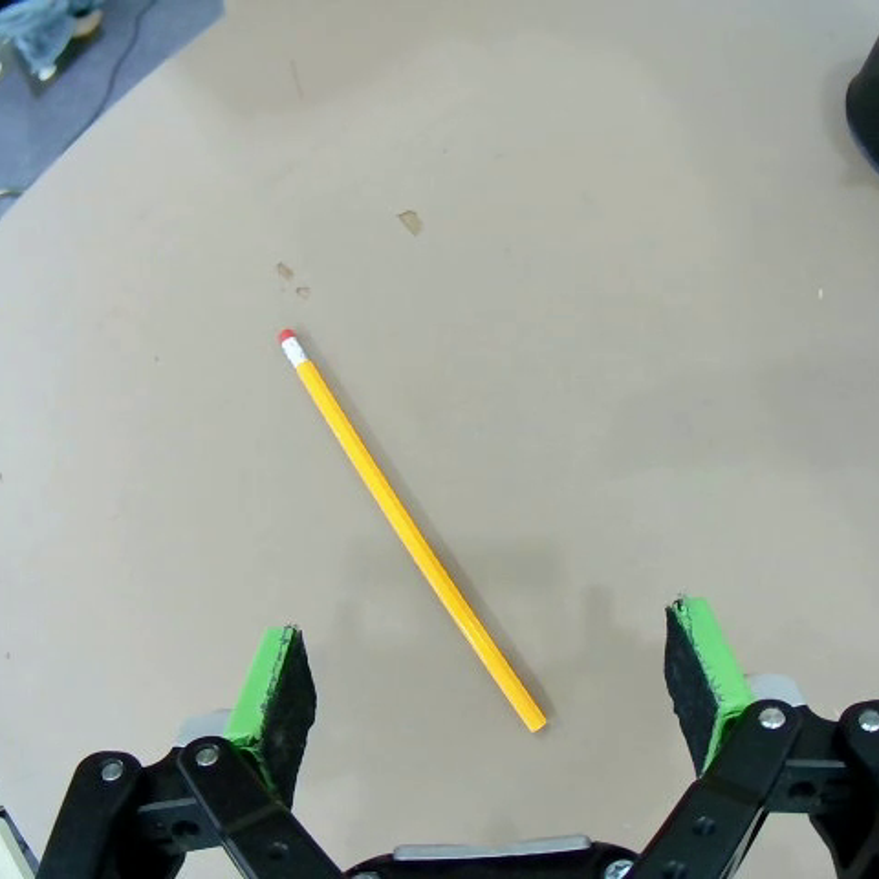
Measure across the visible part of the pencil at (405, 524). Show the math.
Physical size ≈ 18.5 cm
Edge pixels: (280, 335), (540, 730)
Size in the image = √((540 − 280)² + (730 − 335)²) = 473 px
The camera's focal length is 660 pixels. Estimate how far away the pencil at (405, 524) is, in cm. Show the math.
Distance = focal length × physical size ÷ size in the image = 660 × 18.5 ÷ 473 = 25.8 cm
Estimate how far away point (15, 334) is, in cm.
29.4
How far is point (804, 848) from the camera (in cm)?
21.1
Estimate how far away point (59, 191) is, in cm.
29.9
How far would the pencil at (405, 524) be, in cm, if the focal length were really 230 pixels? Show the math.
Distance = focal length × physical size ÷ size in the image = 230 × 18.5 ÷ 473 = 9.0 cm
